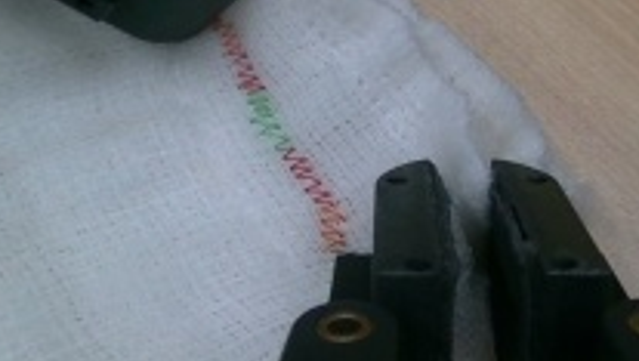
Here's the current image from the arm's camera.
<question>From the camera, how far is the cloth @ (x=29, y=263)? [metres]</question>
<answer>0.101 m</answer>
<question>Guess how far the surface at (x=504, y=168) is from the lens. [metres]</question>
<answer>0.093 m</answer>
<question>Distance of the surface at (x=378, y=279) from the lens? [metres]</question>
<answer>0.071 m</answer>
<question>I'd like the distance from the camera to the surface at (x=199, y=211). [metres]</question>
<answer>0.102 m</answer>
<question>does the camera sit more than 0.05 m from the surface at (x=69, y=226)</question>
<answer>yes</answer>
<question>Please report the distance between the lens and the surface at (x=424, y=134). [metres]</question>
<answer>0.097 m</answer>
